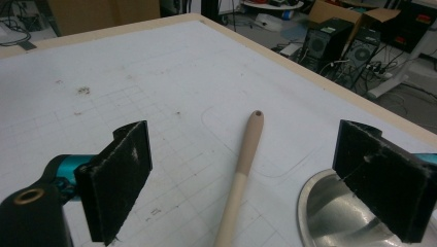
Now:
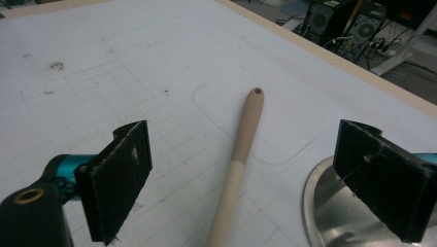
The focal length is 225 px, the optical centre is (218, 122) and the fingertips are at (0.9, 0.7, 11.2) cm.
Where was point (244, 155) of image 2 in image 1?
[247, 168]
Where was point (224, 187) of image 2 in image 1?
[229, 195]
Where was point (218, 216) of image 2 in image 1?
[225, 219]
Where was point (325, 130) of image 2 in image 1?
[317, 147]
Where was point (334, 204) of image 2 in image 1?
[326, 212]
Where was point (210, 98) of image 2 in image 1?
[217, 119]
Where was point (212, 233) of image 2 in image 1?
[220, 233]
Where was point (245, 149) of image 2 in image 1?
[248, 163]
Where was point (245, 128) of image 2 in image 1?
[247, 145]
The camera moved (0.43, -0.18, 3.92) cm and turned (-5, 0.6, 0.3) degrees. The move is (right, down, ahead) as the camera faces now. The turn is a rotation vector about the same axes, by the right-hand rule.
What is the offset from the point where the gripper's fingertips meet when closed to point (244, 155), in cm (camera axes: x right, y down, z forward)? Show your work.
Match in image 1: (247, 168)
Lens distortion: small
Corrected for the turn = (247, 168) rotated by (5, -0.6, -0.3) degrees = (244, 148)
Shift in y = 148 - 155 = -7 px, too small to triangulate
Depth ≈ 20.6 cm
Right of the camera = (x - centre x) · depth / focal length = (244 - 218) · 20.6 / 225 = 2.4 cm
Down from the camera = (y - centre y) · depth / focal length = (155 - 122) · 20.6 / 225 = 3.0 cm
From the fingertips = (right, down, depth) - fingertips = (2.4, 3.0, 20.6) - (0.9, 0.7, 11.2) = (1.5, 2.3, 9.4) cm
Would the fingertips close on that exact spot? no
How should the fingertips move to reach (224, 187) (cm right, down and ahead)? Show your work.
Match in image 1: (229, 195)
Lens distortion: small
Corrected for the turn = (229, 195) rotated by (5, -0.6, -0.3) degrees = (227, 174)
Shift in y = 174 - 187 = -13 px
Pixels from centre = 174 - 122 = 52 px
Depth = (focal length · move down - pixels from centre · move ahead) / shift = (225 · (-0.18) - 52 · 3.92) / (-13) = (-40.5 - 203.84) / (-13) = -244.34 / (-13) = 18.8 cm
Right of the camera = (x - centre x) · depth / focal length = (224 - 218) · 18.8 / 225 = 0.5 cm
Down from the camera = (y - centre y) · depth / focal length = (187 - 122) · 18.8 / 225 = 5.4 cm
From the fingertips = (right, down, depth) - fingertips = (0.5, 5.4, 18.8) - (0.9, 0.7, 11.2) = (-0.4, 4.7, 7.6) cm
Would the fingertips close on that exact spot? no
